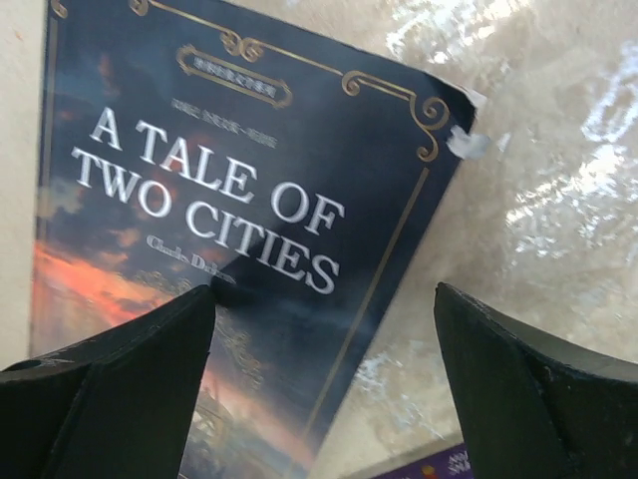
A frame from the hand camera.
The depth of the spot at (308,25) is 5.2 inches.
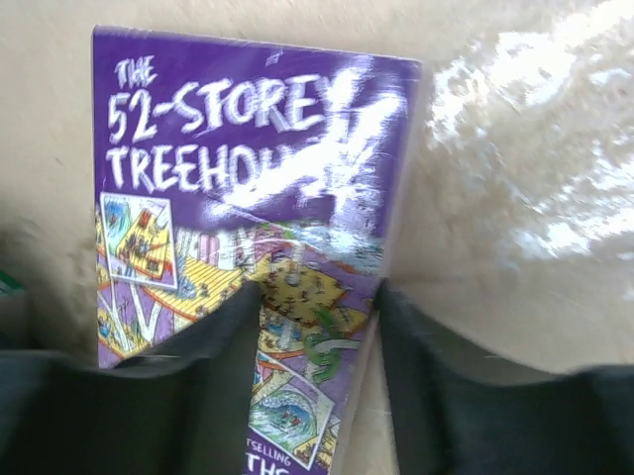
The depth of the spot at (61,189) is 7.9 inches.
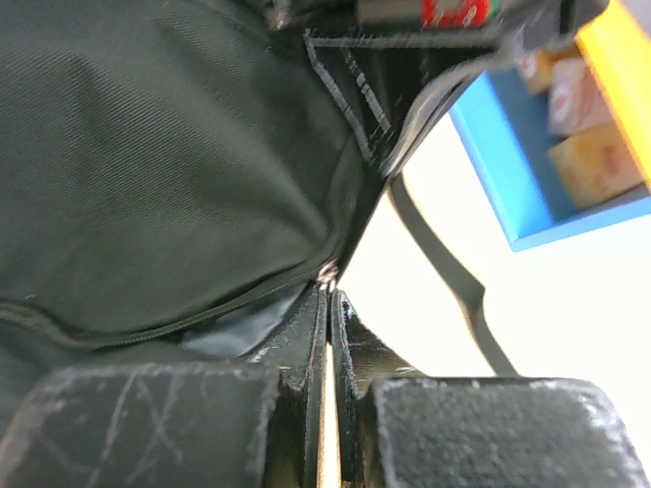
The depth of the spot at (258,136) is 7.9 inches.
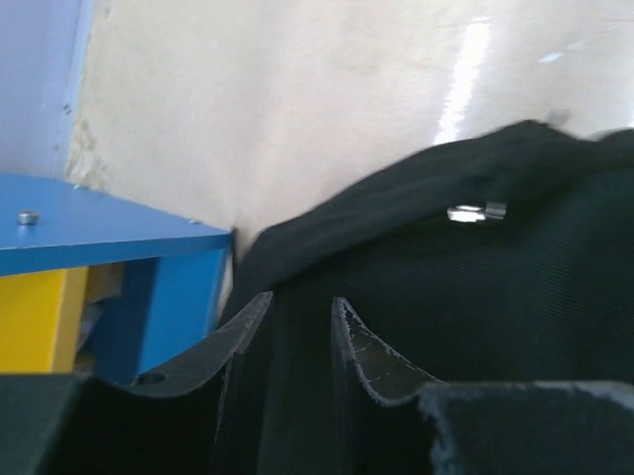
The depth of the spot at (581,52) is 9.0 inches.
